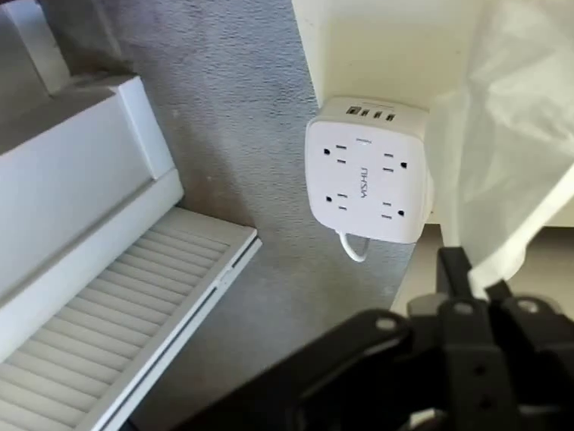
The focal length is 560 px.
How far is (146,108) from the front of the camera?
131.0 centimetres

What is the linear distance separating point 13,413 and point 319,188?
90.2 centimetres

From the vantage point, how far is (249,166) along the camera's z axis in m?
1.313

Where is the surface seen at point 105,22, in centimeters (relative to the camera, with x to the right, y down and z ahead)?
(-37.7, -40.7, 124.1)

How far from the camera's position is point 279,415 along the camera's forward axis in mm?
94

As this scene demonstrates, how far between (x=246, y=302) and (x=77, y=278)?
501 millimetres

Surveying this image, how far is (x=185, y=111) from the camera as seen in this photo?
1290 mm

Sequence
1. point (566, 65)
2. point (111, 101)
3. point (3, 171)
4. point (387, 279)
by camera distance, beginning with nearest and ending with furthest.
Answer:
point (566, 65) < point (3, 171) < point (111, 101) < point (387, 279)

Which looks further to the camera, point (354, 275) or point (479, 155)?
point (354, 275)

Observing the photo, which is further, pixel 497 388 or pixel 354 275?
pixel 354 275

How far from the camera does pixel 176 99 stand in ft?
4.186

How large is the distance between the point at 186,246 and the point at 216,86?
0.429 m

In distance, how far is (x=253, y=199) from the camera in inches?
54.10

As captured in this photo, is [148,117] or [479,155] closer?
[479,155]

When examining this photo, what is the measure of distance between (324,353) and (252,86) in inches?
43.29

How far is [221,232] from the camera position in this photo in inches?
57.50

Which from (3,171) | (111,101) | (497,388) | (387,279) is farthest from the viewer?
(387,279)

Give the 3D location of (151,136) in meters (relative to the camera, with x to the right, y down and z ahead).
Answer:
(-0.305, -0.182, 1.335)

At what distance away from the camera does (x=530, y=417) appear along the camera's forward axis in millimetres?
89

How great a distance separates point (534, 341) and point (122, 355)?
3.872 ft

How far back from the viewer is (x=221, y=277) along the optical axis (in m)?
1.379

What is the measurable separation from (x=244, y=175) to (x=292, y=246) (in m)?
0.220

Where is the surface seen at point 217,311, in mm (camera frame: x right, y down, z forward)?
(-203, 287, 1707)
